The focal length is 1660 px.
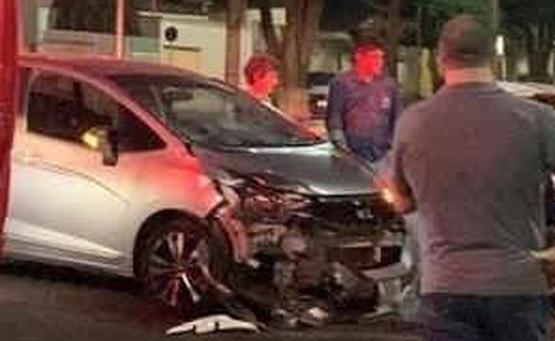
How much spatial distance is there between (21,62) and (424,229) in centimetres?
629

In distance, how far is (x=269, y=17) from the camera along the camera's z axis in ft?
117

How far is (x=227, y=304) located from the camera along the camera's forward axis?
1008cm

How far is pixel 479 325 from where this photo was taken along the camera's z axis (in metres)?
5.33

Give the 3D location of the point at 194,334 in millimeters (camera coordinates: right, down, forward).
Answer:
(-486, 955, 9685)

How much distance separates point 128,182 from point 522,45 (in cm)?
4440

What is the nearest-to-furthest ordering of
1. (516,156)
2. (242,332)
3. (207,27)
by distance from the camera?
(516,156), (242,332), (207,27)

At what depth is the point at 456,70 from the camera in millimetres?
5406

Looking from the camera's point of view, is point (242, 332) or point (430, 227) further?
point (242, 332)

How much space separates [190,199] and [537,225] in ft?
16.6

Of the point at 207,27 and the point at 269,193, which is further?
the point at 207,27

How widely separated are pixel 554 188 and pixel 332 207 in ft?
4.43

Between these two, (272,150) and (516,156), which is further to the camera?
(272,150)

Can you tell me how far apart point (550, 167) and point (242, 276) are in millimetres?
4884

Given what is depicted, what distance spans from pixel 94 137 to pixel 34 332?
164 cm

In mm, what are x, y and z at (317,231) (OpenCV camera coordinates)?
(242, 366, 10003)

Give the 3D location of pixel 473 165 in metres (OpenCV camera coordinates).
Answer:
(0.62, -0.01, 5.28)

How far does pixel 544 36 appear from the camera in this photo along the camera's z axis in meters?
52.0

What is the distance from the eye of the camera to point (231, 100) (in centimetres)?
1159

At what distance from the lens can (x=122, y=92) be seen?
10971 mm

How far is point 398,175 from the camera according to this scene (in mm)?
5551

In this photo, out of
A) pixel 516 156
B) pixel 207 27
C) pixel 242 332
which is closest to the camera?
pixel 516 156

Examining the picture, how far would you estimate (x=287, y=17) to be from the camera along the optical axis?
110 ft
